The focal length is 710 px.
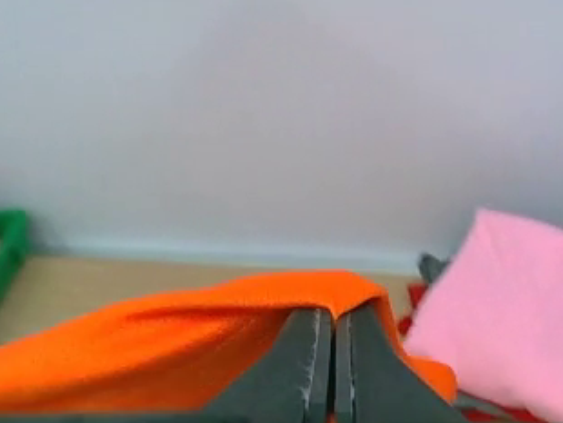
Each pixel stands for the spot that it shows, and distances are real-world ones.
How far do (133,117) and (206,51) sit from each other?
0.146 meters

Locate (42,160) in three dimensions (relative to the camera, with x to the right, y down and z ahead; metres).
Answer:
(-0.317, -0.068, 0.984)

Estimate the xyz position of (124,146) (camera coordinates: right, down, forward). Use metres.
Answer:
(-0.198, -0.083, 0.927)

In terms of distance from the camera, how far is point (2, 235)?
3.435ft

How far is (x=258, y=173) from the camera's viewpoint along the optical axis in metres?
0.898

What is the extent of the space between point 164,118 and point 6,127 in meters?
0.232

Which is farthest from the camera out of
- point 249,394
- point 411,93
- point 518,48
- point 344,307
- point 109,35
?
point 109,35

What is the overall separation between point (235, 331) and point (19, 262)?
96.3 cm

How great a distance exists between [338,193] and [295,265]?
0.133 meters

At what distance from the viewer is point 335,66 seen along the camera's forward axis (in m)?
0.776

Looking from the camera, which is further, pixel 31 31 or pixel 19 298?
pixel 19 298

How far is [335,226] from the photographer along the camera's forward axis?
0.920 m

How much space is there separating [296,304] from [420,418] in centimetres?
5.7

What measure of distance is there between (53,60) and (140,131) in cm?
12.8

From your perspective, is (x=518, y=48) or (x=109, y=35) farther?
(x=109, y=35)

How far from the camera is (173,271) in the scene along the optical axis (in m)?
0.980

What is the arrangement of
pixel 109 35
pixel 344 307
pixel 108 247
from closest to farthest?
pixel 344 307 → pixel 109 35 → pixel 108 247

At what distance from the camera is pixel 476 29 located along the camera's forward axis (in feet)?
2.310

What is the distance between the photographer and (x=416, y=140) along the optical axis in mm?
808

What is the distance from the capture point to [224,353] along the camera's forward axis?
145 mm

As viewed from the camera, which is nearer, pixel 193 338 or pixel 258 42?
pixel 193 338

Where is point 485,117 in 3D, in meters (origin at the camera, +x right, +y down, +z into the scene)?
(0.224, -0.104, 0.765)

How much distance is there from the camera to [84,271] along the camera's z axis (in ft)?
3.318
